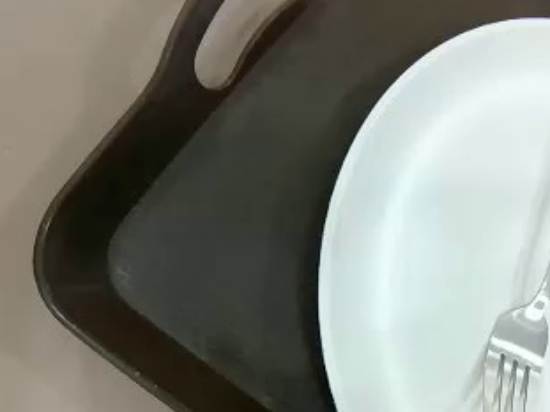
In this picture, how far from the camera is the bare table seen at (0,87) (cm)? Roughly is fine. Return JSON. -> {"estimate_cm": 25}
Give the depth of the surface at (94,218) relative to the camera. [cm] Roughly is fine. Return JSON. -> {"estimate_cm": 23}
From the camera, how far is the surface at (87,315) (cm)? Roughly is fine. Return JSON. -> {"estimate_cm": 21}
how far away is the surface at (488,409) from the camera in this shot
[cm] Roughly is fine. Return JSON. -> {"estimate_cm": 24}
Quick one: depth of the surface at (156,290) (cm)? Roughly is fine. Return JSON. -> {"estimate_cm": 23}
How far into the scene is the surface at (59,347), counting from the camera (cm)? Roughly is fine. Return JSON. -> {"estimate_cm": 23}
